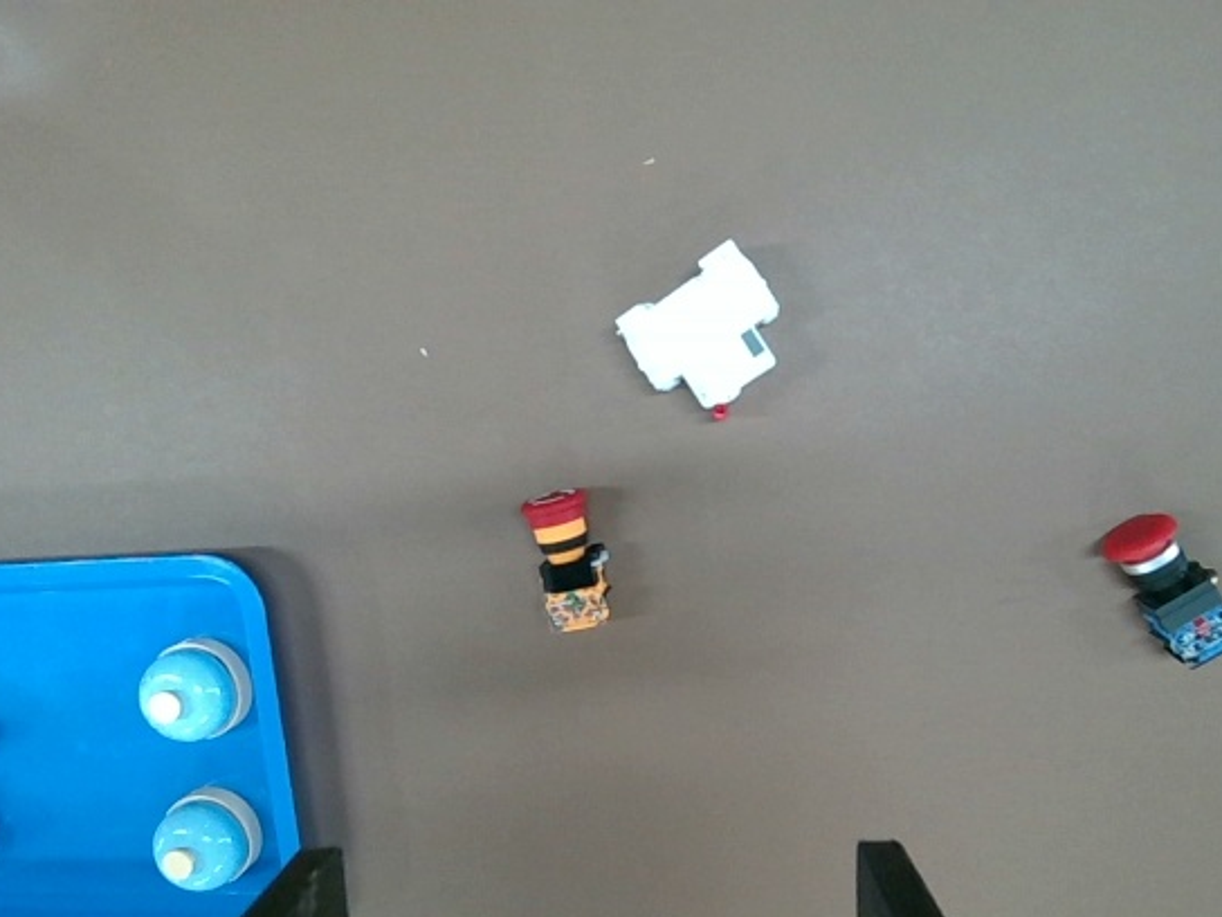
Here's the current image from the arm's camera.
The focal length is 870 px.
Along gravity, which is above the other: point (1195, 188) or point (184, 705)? point (184, 705)
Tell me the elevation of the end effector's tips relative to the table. 13.7 inches
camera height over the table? 19.5 inches
